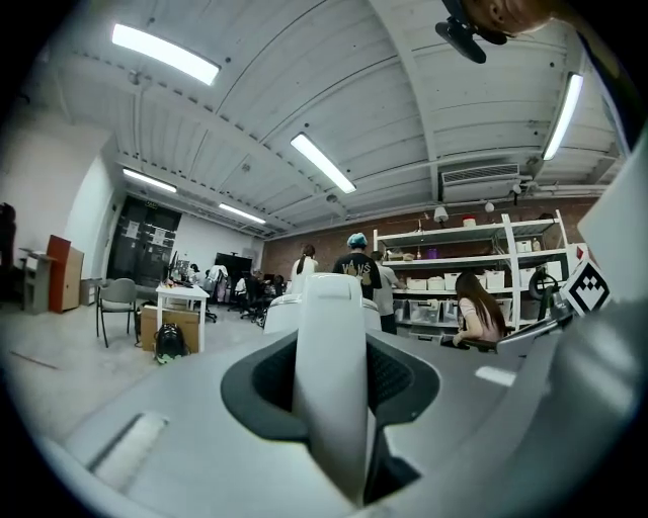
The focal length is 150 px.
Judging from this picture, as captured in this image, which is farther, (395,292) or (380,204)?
(380,204)

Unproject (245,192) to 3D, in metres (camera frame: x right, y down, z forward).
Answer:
(-1.764, -1.410, 2.998)

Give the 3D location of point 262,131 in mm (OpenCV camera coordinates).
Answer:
(-812, -1624, 1559)

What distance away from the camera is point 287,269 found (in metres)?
4.43

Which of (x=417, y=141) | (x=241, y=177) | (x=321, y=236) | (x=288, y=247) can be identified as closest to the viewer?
(x=417, y=141)

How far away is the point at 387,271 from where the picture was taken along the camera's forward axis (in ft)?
5.86

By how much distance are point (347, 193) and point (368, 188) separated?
1.390 feet

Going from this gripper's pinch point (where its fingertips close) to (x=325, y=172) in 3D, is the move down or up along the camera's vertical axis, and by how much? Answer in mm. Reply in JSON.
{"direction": "up", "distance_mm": 1155}

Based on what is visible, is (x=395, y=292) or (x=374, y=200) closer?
(x=395, y=292)

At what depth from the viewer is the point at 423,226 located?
2.50 metres

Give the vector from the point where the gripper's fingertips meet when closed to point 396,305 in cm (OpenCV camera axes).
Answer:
(94.0, 59.9, 178.4)

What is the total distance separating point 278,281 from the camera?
2.74 m

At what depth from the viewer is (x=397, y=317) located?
1.84 metres

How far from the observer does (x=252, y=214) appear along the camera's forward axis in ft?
11.20

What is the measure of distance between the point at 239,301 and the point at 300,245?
8.120ft

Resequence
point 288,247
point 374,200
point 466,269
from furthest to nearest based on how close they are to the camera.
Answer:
point 288,247 > point 374,200 > point 466,269

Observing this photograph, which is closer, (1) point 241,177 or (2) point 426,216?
(2) point 426,216

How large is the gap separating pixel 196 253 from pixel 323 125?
4.29 m

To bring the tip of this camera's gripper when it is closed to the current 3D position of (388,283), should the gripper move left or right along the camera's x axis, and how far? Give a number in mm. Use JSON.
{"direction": "right", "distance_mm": 761}

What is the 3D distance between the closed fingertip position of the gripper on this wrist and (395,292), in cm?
221.3

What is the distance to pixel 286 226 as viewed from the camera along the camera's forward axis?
450.4 centimetres

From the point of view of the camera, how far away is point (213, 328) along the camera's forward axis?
222.0cm

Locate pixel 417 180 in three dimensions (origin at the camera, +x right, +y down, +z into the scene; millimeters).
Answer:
(1562, -1296, 2213)

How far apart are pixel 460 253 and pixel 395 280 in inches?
53.42

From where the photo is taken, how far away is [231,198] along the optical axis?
319.9 centimetres

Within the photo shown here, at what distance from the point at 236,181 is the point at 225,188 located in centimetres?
46.1

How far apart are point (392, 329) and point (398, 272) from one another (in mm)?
1109
